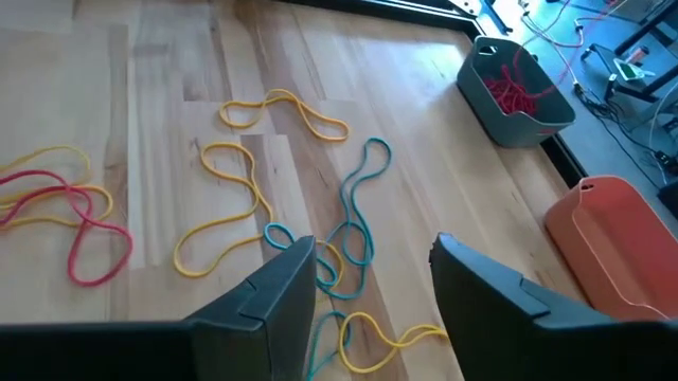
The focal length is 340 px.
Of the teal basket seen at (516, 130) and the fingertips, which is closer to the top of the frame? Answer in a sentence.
The teal basket seen at (516, 130) is nearer the top of the frame than the fingertips.
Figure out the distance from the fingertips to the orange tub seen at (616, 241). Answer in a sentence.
The orange tub seen at (616, 241) lies roughly 426 millimetres from the fingertips.
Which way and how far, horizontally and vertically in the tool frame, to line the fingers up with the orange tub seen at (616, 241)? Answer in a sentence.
The sideways and vertical offset from the gripper's axis to the orange tub seen at (616, 241) is 307 millimetres to the right and 142 millimetres down.
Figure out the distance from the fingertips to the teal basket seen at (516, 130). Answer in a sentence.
The teal basket seen at (516, 130) lies roughly 372 millimetres from the fingertips.
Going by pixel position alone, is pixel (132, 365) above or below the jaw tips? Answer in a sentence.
Pixel (132, 365) appears below the jaw tips in the image.
